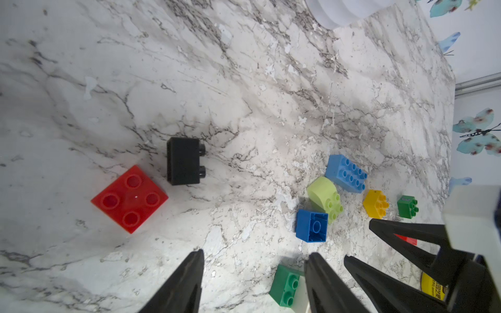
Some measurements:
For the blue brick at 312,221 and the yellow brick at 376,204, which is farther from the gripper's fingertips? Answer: The yellow brick.
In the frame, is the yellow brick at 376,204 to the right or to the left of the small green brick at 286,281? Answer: Right.
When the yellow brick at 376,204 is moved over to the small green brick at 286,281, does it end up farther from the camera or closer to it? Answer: Closer.
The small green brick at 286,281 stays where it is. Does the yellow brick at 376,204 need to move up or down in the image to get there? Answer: Down.
